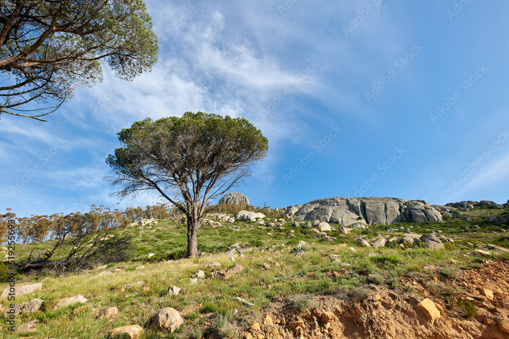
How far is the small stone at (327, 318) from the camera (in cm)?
405.1
